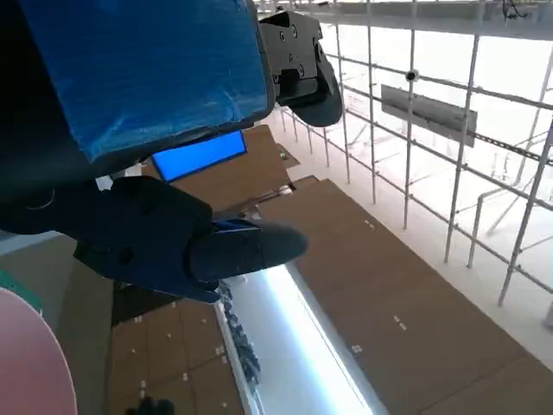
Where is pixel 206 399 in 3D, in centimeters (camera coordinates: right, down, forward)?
(-40.1, 111.3, 196.8)

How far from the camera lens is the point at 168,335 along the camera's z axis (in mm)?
2367

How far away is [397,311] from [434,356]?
352mm

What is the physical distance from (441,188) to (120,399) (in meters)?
3.040

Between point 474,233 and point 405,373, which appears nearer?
point 405,373

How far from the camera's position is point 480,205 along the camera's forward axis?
2.764m

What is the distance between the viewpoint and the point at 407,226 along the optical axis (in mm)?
3330

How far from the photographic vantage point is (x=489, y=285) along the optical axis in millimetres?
2613

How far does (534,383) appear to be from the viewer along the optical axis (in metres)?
1.726

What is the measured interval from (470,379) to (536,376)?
0.320 metres

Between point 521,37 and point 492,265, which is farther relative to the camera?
point 492,265

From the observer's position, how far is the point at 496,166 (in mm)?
2598

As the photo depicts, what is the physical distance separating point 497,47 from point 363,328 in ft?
6.884

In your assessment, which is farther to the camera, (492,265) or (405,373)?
(492,265)

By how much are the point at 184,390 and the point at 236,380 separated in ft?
1.041

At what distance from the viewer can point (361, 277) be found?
8.214 feet

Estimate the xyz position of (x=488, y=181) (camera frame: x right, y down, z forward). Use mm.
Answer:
(1714, -223, 2701)

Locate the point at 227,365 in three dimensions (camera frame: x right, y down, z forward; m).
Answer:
(-0.301, 0.981, 2.129)

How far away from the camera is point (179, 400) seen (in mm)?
1983

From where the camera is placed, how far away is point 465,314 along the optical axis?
211.2 centimetres

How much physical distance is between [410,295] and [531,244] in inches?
41.17
